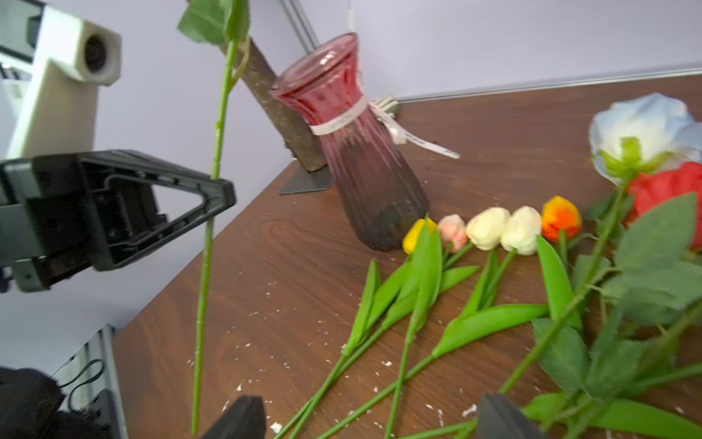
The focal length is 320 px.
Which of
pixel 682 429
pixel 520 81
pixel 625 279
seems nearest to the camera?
pixel 682 429

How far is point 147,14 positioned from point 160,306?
51.7 centimetres

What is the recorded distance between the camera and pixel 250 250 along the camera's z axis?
24.47 inches

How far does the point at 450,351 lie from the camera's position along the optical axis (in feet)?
0.955

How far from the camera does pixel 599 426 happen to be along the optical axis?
20.5 cm

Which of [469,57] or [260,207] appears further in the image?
[260,207]

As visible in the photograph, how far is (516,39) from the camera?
508 mm

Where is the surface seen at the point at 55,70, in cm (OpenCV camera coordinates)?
(-17.5, -8.2, 19.5)

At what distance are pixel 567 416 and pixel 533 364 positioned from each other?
4.4cm

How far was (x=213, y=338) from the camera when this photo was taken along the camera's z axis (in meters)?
0.487

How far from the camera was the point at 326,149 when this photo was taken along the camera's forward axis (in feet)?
1.137

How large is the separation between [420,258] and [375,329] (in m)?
0.089

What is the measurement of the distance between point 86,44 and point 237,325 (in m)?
0.374

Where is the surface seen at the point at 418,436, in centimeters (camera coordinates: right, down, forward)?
(5.5, 16.3, 25.2)

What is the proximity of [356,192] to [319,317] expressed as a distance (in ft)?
0.519

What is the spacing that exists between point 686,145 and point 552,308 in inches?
6.36

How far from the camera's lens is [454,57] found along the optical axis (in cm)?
59.8

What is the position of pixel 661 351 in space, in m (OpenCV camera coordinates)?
(0.196, 0.078, 0.196)

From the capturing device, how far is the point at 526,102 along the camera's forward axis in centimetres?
50.3

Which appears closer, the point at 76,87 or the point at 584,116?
the point at 76,87

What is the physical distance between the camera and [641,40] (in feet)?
1.342

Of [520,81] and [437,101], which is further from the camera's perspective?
[437,101]

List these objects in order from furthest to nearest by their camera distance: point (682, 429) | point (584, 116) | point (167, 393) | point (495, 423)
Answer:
point (167, 393) → point (584, 116) → point (682, 429) → point (495, 423)
